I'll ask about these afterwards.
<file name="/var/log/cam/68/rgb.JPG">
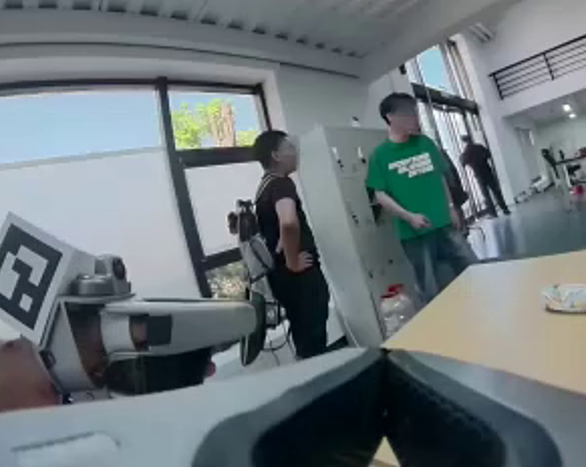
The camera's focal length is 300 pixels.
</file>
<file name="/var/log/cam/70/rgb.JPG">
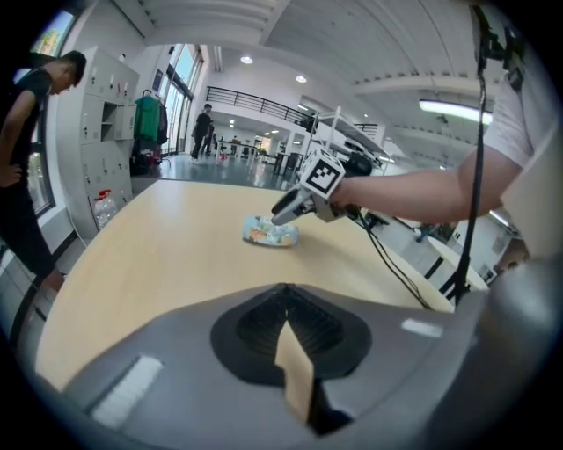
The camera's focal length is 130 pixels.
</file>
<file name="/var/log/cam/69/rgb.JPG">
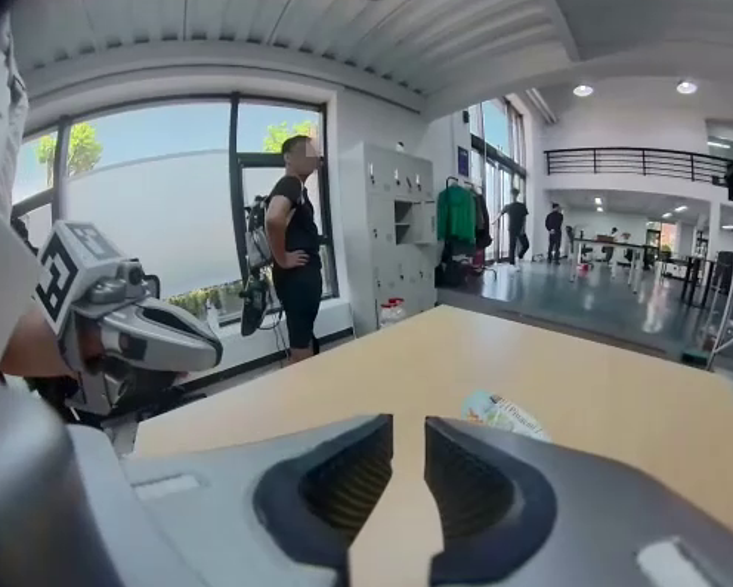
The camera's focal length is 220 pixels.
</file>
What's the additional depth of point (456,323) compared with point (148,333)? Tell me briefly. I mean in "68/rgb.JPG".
About 0.53 m further away.
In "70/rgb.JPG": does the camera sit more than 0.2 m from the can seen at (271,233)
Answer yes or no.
Yes
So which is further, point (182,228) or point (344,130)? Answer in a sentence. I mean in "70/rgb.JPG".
Point (344,130) is the farther one.
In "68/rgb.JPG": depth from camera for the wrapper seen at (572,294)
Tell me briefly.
Approximately 0.48 m.
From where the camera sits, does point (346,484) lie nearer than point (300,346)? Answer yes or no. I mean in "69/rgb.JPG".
Yes
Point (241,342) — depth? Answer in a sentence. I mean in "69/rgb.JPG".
Its depth is about 1.96 m.
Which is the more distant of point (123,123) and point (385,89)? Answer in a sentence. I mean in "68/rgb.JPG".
Point (385,89) is more distant.
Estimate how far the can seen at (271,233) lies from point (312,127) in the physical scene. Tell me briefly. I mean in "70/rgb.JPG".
Estimated: 2.44 m.
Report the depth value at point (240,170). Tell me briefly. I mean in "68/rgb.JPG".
About 2.53 m from the camera.
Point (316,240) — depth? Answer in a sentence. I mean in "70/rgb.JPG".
The depth is 0.41 m.
